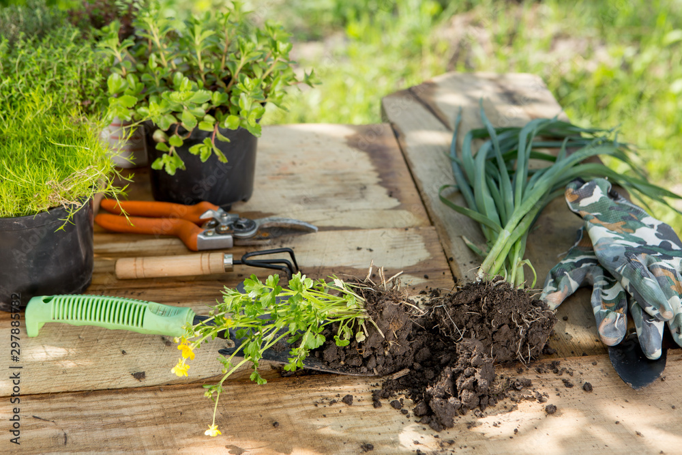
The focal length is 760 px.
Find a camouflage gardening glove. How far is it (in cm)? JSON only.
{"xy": [601, 297], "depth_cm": 66.3}
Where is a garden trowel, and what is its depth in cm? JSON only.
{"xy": [144, 321], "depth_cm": 60.2}
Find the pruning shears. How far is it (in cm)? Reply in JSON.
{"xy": [195, 224], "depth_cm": 72.6}
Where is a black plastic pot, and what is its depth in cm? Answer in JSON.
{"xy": [207, 172], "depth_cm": 73.1}
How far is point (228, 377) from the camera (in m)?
0.605
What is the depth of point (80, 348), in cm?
62.0
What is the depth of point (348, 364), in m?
0.605
